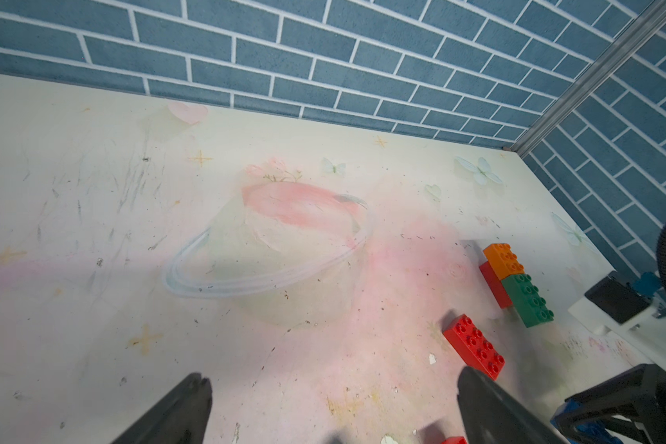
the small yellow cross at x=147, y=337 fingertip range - 20.5 centimetres
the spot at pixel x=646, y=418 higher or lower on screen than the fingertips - lower
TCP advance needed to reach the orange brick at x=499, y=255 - 25.5 centimetres
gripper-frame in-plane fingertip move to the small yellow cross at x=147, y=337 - left 15.6 centimetres, then down 9.0 centimetres
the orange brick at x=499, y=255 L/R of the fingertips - right
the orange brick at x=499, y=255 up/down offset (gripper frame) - down 11.7 centimetres
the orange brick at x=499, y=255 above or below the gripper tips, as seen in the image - above
